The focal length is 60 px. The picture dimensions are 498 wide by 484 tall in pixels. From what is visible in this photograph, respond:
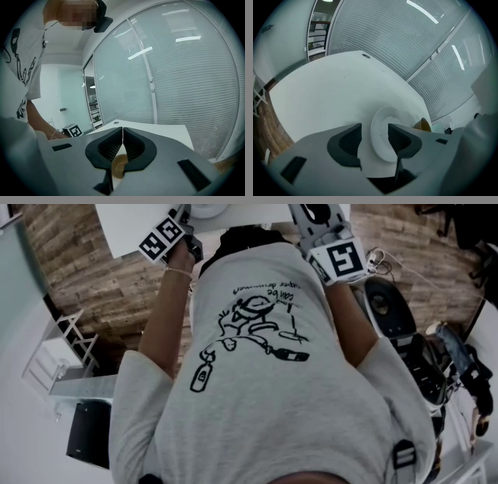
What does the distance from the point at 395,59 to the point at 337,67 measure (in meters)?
0.514

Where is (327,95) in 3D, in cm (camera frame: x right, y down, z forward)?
(-11.5, -0.3, 11.5)

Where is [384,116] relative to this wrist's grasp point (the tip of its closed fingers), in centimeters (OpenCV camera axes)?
(1.8, 0.2, 4.6)

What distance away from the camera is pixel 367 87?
0.645 ft

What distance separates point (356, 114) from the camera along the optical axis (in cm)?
13.0

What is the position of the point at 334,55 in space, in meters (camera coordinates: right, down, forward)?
(-0.198, -0.202, 0.208)

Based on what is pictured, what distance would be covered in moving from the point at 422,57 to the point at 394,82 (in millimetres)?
427

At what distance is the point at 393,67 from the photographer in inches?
21.37

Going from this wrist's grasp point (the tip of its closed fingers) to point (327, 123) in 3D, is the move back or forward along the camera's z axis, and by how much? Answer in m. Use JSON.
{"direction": "back", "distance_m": 0.022}

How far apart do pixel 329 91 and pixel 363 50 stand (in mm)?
590

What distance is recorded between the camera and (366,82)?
21.0 cm

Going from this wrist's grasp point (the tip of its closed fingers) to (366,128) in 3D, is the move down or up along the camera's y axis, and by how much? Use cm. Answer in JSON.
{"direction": "down", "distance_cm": 2.0}

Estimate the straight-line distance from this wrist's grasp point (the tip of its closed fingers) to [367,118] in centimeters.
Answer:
4.0

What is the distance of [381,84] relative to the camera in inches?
10.05

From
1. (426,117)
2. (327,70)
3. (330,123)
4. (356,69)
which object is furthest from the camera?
(426,117)

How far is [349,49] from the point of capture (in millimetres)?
500

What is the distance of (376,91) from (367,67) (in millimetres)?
154

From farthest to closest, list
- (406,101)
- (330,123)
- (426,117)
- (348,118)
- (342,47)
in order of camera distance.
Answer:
(342,47) → (426,117) → (406,101) → (348,118) → (330,123)

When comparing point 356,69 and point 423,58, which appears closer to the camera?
point 356,69

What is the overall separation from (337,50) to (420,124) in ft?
3.246

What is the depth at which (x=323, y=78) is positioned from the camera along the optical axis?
0.128 m

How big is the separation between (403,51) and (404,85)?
1.049 ft

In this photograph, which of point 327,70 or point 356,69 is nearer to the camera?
point 327,70

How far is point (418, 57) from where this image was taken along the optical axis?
1.307 feet

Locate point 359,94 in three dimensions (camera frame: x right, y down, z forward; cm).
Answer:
(-4.7, -0.6, 16.4)

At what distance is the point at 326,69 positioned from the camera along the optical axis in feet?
0.484
